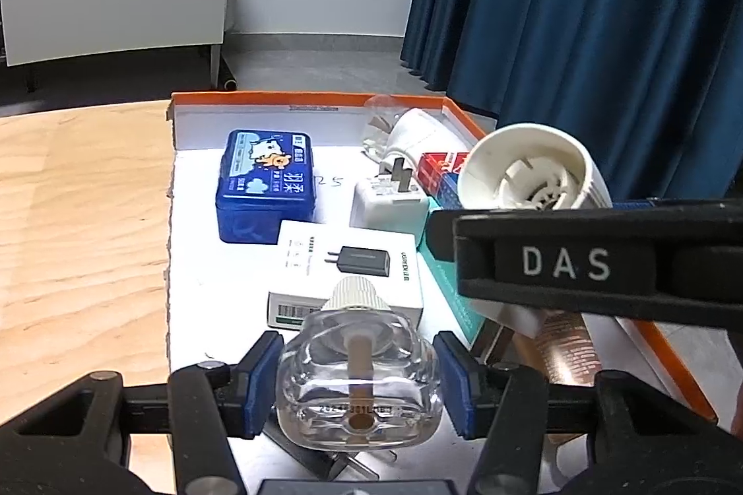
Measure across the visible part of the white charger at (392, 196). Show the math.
Physical size ~ 4.4 cm
Edge pixels: (356, 186), (428, 206)
Apparent size = sqrt((428 - 356)**2 + (206 - 186)**2) = 75 px
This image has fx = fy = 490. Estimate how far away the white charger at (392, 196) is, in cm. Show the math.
Distance from the camera = focal length * physical size / apparent size = 490 * 4.4 / 75 = 28.7 cm
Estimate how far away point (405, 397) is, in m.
0.127
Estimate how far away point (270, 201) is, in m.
0.281
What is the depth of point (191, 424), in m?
0.078
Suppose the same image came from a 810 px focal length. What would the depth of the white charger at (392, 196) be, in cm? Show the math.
Distance from the camera = focal length * physical size / apparent size = 810 * 4.4 / 75 = 47.5 cm
